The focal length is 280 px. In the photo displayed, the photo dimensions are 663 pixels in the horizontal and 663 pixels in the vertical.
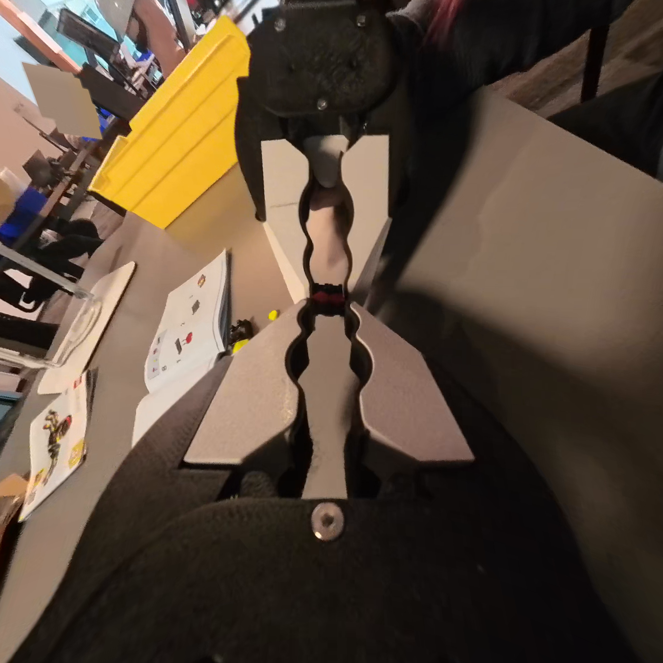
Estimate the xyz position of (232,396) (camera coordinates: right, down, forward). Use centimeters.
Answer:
(-2.8, 1.9, 8.0)

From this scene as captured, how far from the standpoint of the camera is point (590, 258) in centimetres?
12.6

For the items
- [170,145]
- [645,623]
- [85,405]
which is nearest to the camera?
[645,623]

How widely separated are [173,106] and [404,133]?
358mm

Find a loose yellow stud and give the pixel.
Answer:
(273,315)

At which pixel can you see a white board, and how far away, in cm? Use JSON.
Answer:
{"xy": [104, 321], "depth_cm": 42.7}

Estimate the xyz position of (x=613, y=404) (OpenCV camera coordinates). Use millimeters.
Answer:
(104, 27, 103)

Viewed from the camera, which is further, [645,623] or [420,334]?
[420,334]

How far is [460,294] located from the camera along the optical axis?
152 mm

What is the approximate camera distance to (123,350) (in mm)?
355

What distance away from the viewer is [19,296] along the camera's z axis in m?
2.44

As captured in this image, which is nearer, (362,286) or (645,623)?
(645,623)

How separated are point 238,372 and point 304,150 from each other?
0.14m

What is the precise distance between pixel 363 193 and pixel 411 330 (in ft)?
0.26

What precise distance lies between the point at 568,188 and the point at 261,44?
17.2 centimetres

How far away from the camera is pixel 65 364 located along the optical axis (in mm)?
436

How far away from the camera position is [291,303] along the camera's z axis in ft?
0.73

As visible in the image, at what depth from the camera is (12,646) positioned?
0.22 metres

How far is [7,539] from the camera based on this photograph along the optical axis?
0.30m
